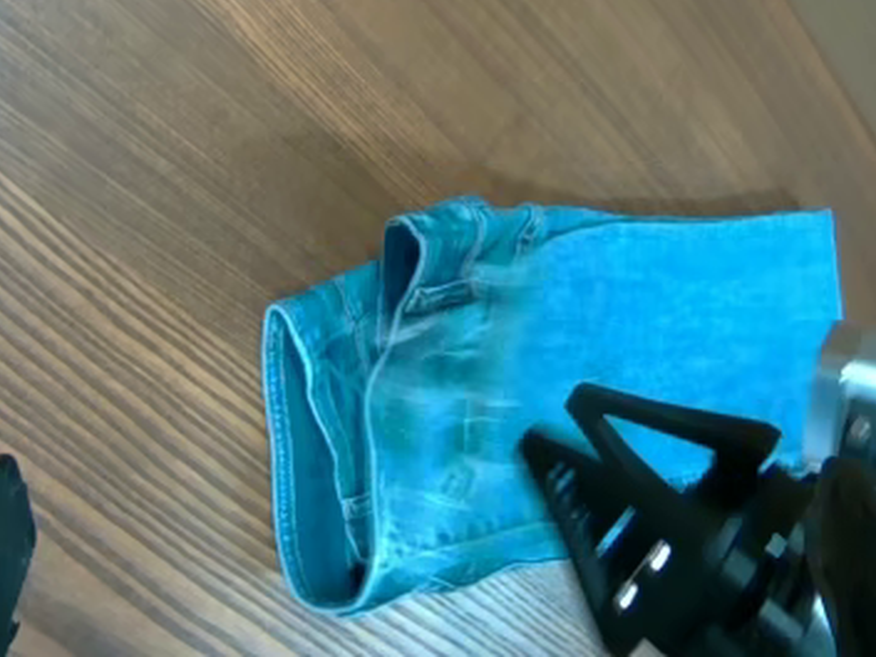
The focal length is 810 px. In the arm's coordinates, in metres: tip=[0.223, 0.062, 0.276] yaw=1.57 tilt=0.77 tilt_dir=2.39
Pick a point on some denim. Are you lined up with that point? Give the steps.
Denim: at (532, 298)
Going straight down, the gripper lands at: (42, 331)
Offset right in the image ~ 0.260 m
Offset up in the image ~ 0.011 m
Image right, in the arm's axes = (cos(yaw), sin(yaw)) = (cos(1.57), sin(1.57)) = (0.001, 1.000)
Image up, in the arm's axes = (-sin(yaw), cos(yaw)) = (-1.000, 0.001)
Move = offset right * image right + offset up * image up = 0.260 * (0.001, 1.000) + 0.011 * (-1.000, 0.001) = (-0.011, 0.260) m
New position = tip + move = (0.223, 0.062) + (-0.011, 0.260) = (0.212, 0.322) m
Length of the move = sqrt((-0.011)**2 + 0.260**2) = 0.260 m
Lined up (within 0.02 m)? 0.260 >= 0.02, so no
